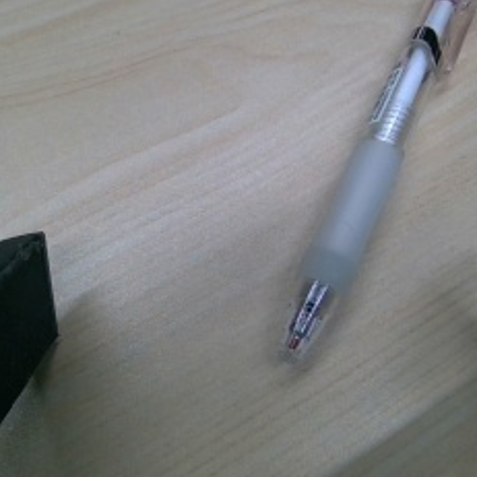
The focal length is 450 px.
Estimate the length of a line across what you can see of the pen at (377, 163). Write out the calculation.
Actual span ≈ 1.1 cm
Opposite edges: (353, 152), (396, 172)
Apparent span = sqrt((396 - 353)^2 + (172 - 152)^2) = 47 px
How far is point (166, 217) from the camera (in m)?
0.11
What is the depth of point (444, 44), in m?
0.13
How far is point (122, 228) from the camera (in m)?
0.11
